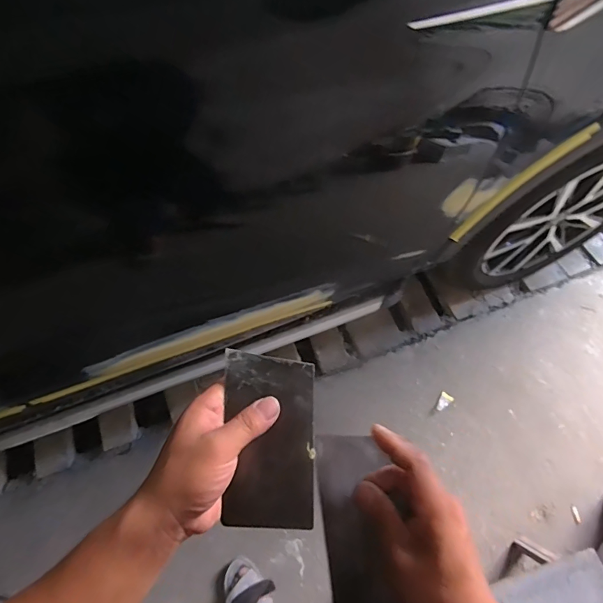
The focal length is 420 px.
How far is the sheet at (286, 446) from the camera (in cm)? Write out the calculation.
Endpoints: (270, 357), (267, 528)
Physical size ~ 13.6 cm
Size in the image = sqrt((270 - 267)**2 + (528 - 357)**2) = 171 px
Distance = focal length * physical size / size in the image = 420 * 13.6 / 171 = 33.4 cm
